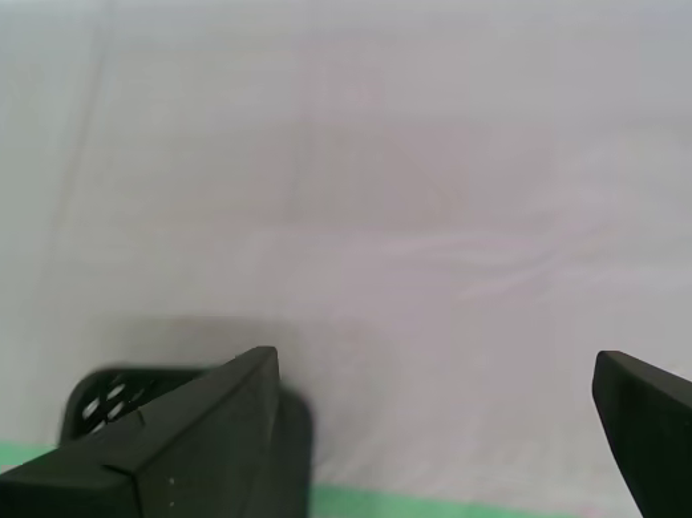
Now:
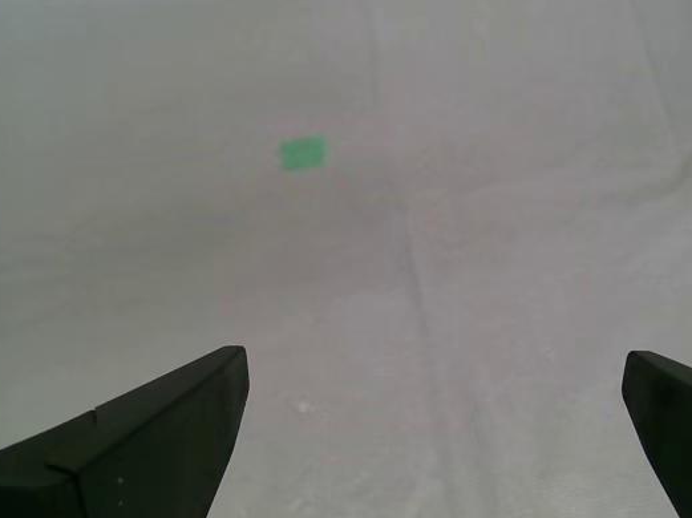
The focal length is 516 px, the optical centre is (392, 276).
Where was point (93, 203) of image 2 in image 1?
[535, 201]
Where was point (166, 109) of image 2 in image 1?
[608, 125]
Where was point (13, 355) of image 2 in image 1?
[458, 323]
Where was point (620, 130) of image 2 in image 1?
out of view
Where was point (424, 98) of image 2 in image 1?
out of view
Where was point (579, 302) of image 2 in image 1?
out of view
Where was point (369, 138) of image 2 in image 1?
out of view
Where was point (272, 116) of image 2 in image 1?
out of view
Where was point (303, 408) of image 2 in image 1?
out of view
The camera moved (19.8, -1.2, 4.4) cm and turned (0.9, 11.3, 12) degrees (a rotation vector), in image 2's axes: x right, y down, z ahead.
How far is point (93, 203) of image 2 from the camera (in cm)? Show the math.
Match in image 1: (535, 201)
Lens distortion: small
Corrected for the turn = (535, 201) rotated by (-0.9, -11.3, -12) degrees = (413, 195)
Shift in x = 413 - 93 = 320 px
Pixels from centre = 413 - 392 = 21 px
Depth = (focal length * move right - pixels from centre * move ahead) / shift = (516 * 19.8 - 21 * 4.4) / 320 = (10216.8 - 92.4) / 320 = 10124.4 / 320 = 31.6 cm
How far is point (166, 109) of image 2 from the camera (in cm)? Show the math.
Match in image 1: (608, 125)
Lens distortion: small
Corrected for the turn = (608, 125) rotated by (-0.9, -11.3, -12) degrees = (464, 113)
Shift in x = 464 - 166 = 298 px
Pixels from centre = 464 - 392 = 72 px
Depth = (focal length * move right - pixels from centre * move ahead) / shift = (516 * 19.8 - 72 * 4.4) / 298 = (10216.8 - 316.8) / 298 = 9900 / 298 = 33.2 cm
